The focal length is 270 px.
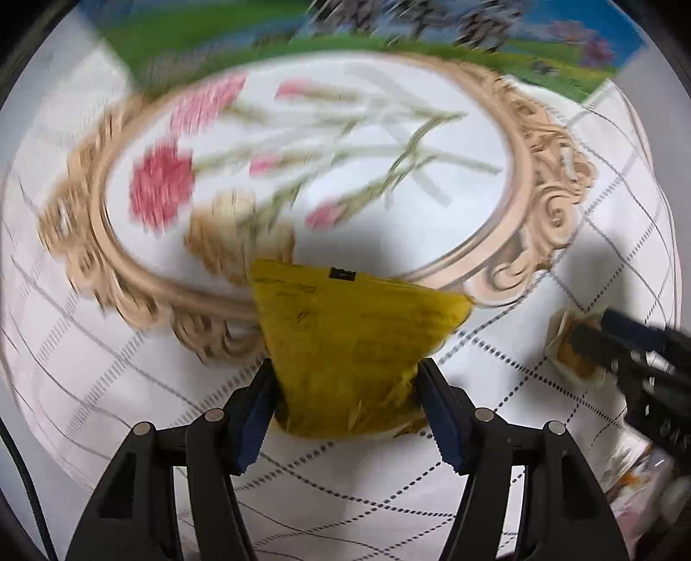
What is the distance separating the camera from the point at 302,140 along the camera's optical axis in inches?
3.94

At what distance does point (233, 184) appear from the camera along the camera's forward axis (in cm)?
10.2

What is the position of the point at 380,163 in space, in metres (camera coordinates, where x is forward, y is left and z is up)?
(0.103, -0.015, 0.055)

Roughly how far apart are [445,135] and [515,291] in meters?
0.082

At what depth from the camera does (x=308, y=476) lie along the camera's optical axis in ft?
0.373

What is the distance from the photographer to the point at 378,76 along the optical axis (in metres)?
0.099

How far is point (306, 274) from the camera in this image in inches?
3.39

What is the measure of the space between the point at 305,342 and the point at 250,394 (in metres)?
0.026

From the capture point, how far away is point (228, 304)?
0.107 m

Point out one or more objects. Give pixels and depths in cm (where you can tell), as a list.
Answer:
- yellow snack packet [349, 345]: 8.7 cm
- patterned tablecloth [130, 388]

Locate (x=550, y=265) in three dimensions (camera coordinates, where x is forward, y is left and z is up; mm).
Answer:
(110, -108, 15)

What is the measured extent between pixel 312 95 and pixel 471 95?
0.085 metres

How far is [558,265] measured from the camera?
0.110 metres

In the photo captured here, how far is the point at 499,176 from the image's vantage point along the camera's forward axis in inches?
4.15

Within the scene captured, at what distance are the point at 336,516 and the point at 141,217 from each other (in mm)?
194
